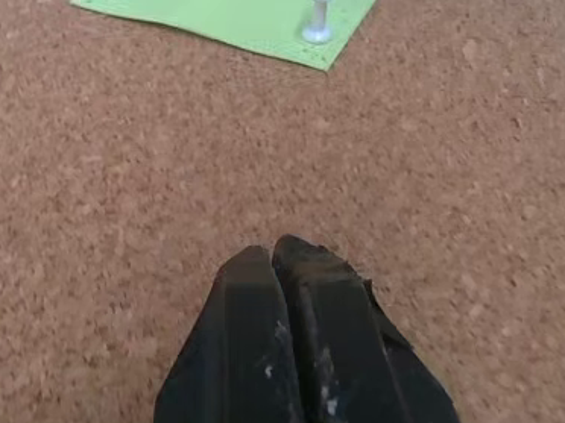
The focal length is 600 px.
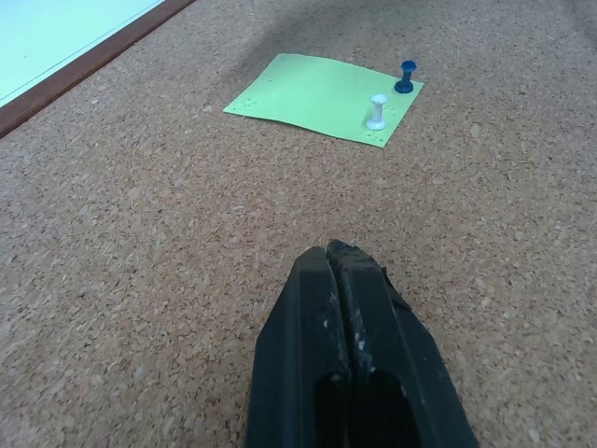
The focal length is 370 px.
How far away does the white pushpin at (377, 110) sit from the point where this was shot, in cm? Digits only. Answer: 14
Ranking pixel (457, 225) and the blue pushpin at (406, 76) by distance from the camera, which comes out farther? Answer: blue pushpin at (406, 76)
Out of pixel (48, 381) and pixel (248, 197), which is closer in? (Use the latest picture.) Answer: pixel (48, 381)
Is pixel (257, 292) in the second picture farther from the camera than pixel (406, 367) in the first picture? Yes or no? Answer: Yes.
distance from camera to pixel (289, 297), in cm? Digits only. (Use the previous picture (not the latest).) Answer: 8
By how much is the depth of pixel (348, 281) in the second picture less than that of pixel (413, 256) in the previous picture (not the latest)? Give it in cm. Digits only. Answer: 4
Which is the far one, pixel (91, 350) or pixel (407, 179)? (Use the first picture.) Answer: pixel (407, 179)
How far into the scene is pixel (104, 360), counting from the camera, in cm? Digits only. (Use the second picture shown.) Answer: 9
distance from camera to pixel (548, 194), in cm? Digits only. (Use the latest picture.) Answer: 12
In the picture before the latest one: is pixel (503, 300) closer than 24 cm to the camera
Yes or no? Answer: Yes.
